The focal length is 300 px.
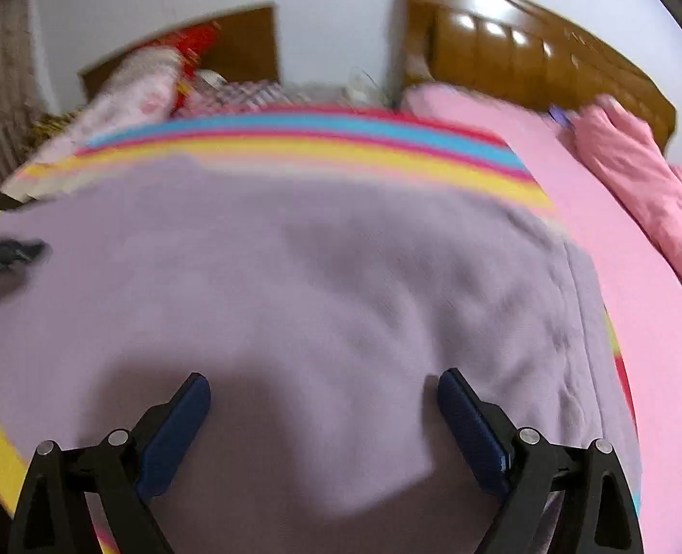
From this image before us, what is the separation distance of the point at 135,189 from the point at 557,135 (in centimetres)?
121.1

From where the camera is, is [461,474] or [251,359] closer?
[461,474]

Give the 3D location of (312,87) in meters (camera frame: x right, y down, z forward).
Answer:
(-0.124, -0.920, 1.229)

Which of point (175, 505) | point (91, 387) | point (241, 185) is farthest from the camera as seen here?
point (241, 185)

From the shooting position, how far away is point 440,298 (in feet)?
0.45

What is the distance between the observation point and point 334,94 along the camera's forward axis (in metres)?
1.14

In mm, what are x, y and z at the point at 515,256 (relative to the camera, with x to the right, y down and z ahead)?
(101, -13, 152)

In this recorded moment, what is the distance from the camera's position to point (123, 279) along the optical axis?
14.9 cm

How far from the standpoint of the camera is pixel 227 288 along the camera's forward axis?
14.4cm

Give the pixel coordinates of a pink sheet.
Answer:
(613, 247)

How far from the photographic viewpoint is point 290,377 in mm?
113

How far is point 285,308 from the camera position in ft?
0.45

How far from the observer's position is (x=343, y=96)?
1.12 m

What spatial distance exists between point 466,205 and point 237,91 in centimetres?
140.6

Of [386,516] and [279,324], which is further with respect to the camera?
[279,324]

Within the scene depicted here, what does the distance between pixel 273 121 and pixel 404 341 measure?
1.076 ft

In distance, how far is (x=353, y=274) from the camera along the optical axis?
150 mm

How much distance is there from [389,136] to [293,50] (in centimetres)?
132.3
